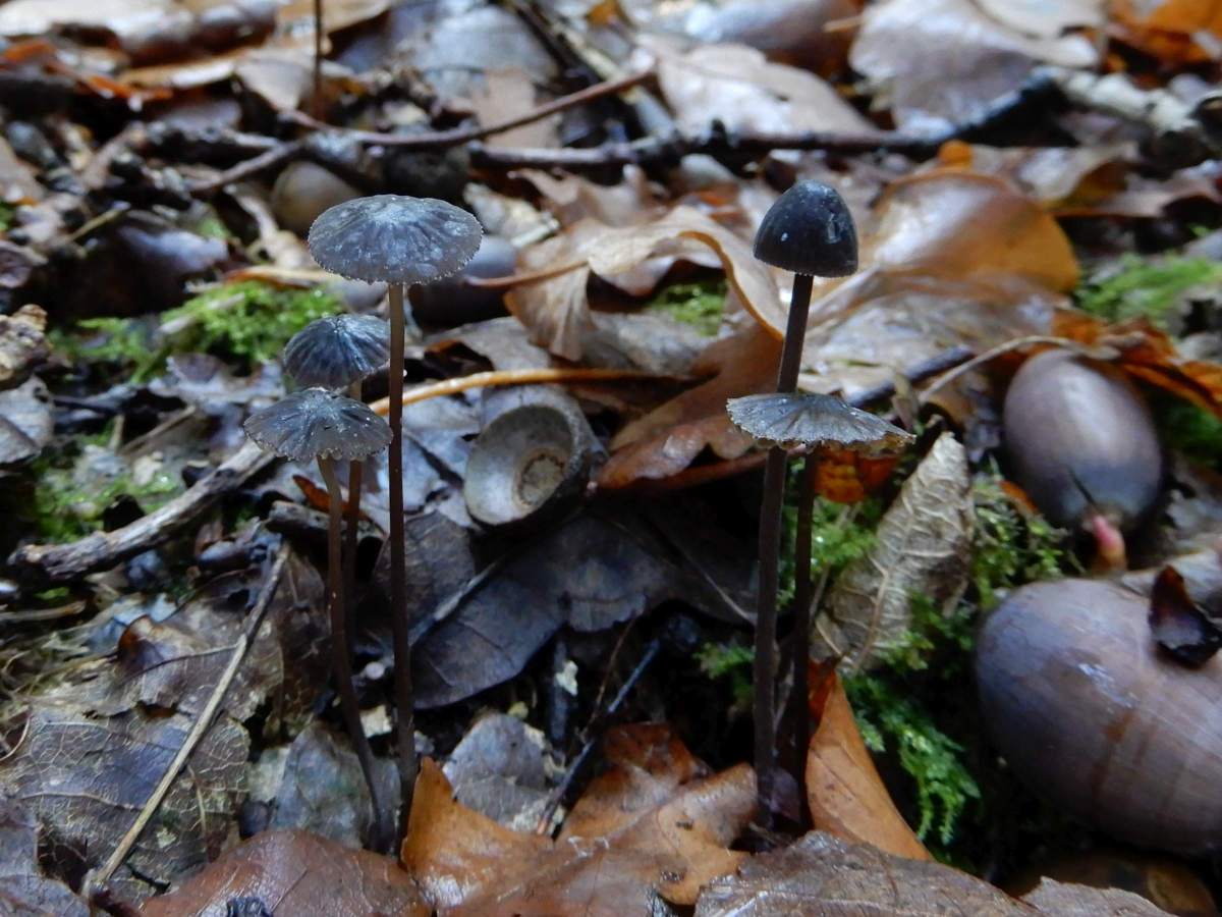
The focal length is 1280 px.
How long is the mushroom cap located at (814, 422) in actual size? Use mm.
15 mm.
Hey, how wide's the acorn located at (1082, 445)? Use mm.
16 mm.
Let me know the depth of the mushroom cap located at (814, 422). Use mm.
99 mm.
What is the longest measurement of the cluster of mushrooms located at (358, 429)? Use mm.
52 mm.
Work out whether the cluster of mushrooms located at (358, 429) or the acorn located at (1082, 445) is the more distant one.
The acorn.
